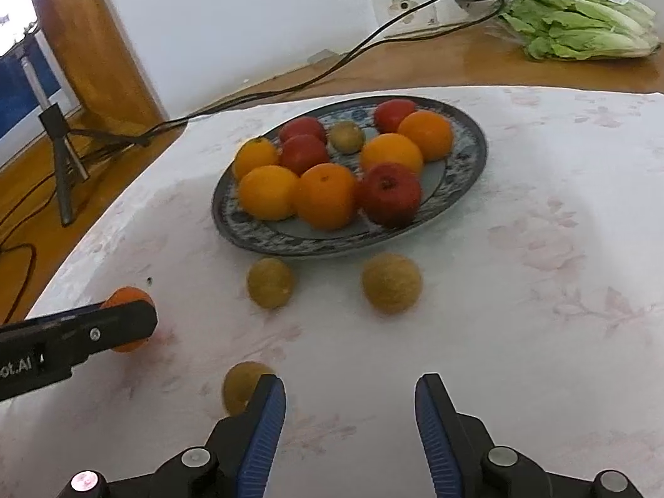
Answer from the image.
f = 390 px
Input: If the photo were a map with north at the top, would the bagged lettuce be north of the brown fruit seen at [391, 278]?
Output: Yes
Input: Suppose a robot must pull the white floral cloth seen at [634, 301], not push it, so it lines up with the image centre. Which side of the white floral cloth seen at [634, 301] should the gripper hold, left or right?
Output: Left
Input: To move the bagged lettuce off the picture by the shortest route, should it be slid right or left?
Output: Right
Input: Nudge the red fruit seen at [387, 191] a little leftward in the picture: are the bagged lettuce and the red fruit seen at [387, 191] then closer together or further apart?
Output: Further apart
Input: Would the brown fruit seen at [391, 278] need a longer hook than the bagged lettuce to pull it in to the camera?
Output: No
